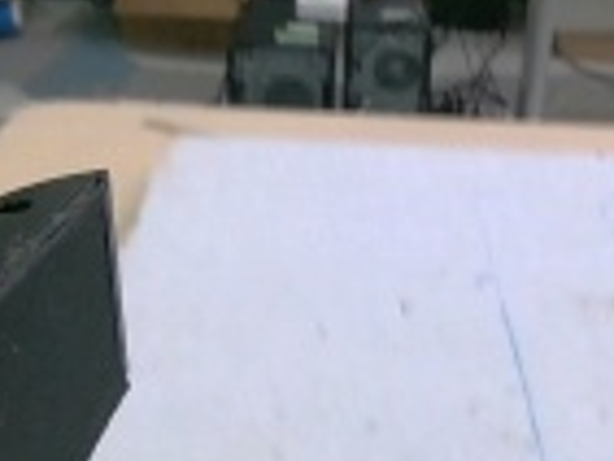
Prompt: Which is the more distant of the spot at (563, 267) and the spot at (381, 132)?
Response: The spot at (381, 132).

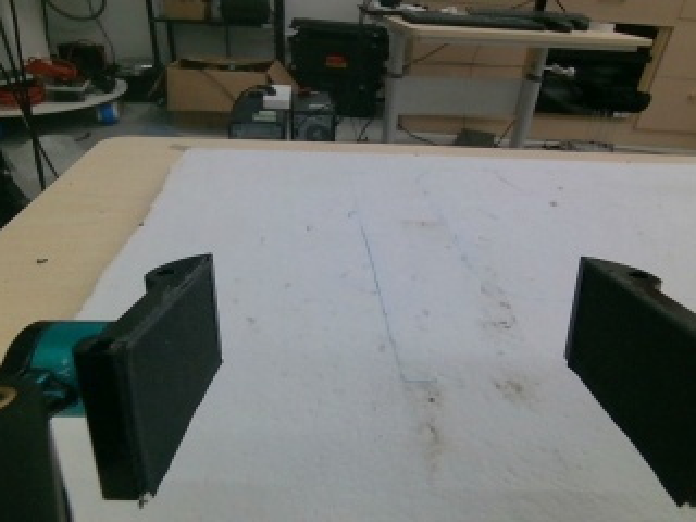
Prompt: Which is the more distant of the spot at (466, 22) and the spot at (453, 68)?
Response: The spot at (453, 68).

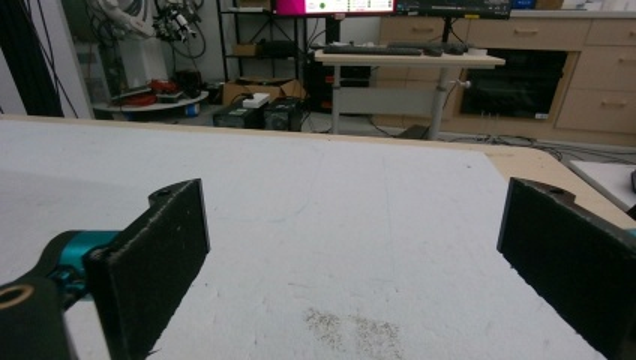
Prompt: Which is the more distant of the spot at (599, 276) and the spot at (609, 147)?
Response: The spot at (609, 147).

